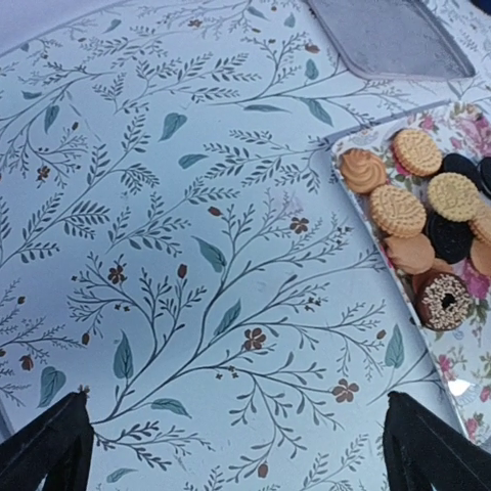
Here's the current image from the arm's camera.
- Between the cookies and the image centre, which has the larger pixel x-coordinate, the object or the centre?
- The object.
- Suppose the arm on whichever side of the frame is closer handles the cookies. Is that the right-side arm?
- Yes.
